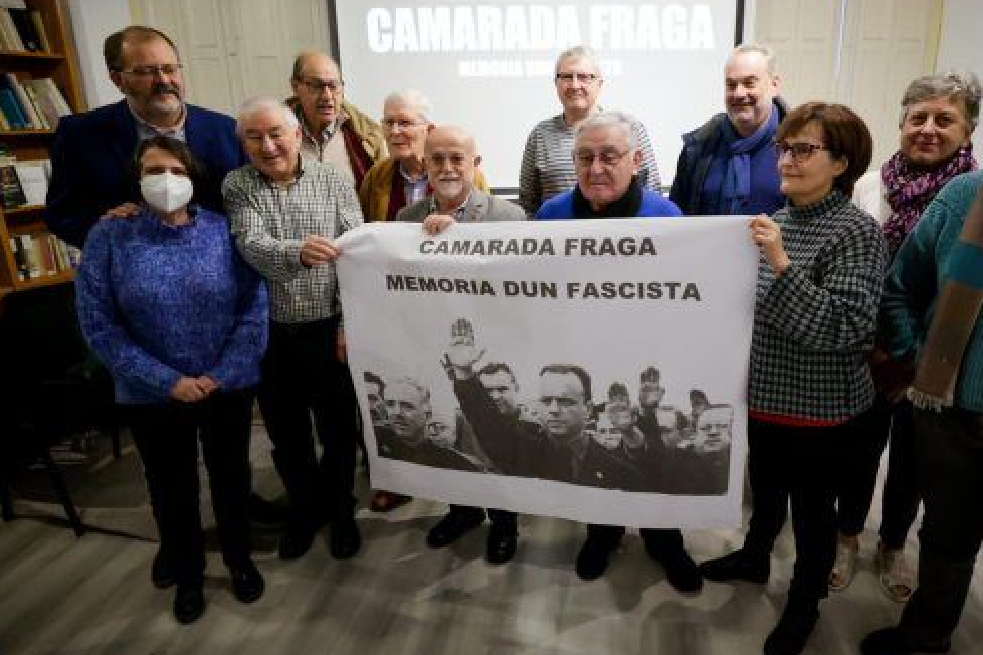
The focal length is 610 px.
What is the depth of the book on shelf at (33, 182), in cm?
396.1
